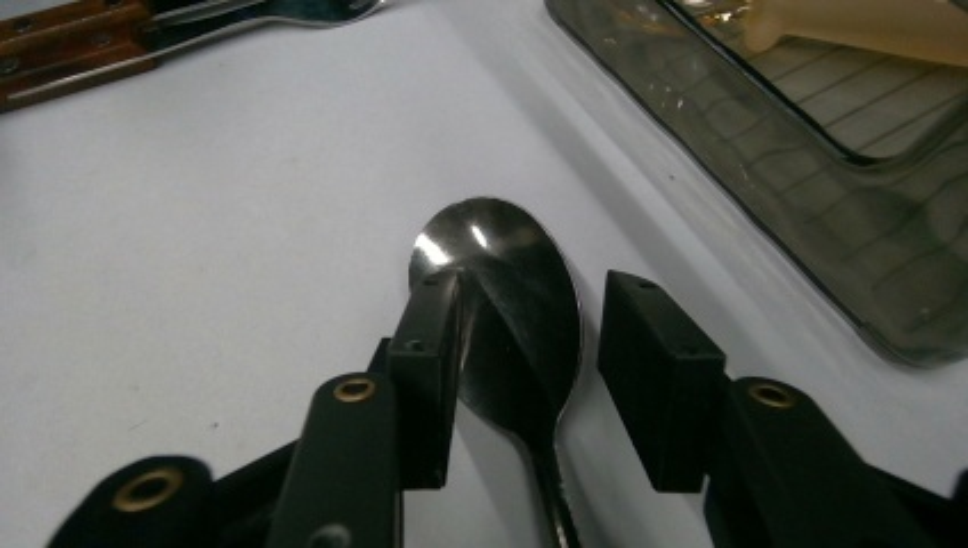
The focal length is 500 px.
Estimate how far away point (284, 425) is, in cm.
10.6
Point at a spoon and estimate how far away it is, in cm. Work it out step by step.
Pixel: (482, 238)
Endpoints: (461, 399), (578, 348)
Size in the image = sqrt((578 - 461)**2 + (399 - 348)**2) = 128 px
Physical size ~ 2.4 cm
Distance from the camera = focal length * physical size / size in the image = 500 * 2.4 / 128 = 9.4 cm
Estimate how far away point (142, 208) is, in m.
0.135
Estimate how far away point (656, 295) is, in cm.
8.1
